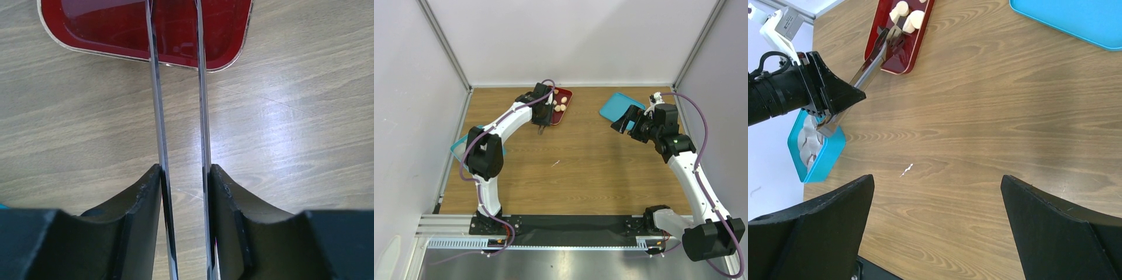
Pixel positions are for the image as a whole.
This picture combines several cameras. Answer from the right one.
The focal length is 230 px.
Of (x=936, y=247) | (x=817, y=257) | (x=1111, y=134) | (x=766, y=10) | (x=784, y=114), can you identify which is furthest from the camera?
(x=766, y=10)

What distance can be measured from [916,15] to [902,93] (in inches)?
6.90

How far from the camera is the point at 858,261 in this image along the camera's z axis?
0.57 meters

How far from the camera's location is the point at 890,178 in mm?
552

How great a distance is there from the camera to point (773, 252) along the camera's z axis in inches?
2.45

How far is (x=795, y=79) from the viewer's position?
0.33 metres

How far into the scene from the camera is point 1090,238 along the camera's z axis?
6.6cm

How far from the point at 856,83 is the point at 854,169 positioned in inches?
11.70

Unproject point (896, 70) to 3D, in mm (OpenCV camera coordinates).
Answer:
(-99, -173, 553)

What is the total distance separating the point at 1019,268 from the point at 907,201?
258 mm

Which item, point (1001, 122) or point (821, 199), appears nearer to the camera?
point (821, 199)

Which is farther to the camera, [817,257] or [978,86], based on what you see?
[978,86]

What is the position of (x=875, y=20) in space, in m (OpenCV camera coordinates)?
(-0.156, -0.303, 0.564)

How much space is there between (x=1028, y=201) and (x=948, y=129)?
0.36 meters

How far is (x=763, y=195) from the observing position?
2.353 feet

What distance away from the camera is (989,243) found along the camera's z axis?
382 millimetres

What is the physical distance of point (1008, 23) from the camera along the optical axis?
0.41 metres
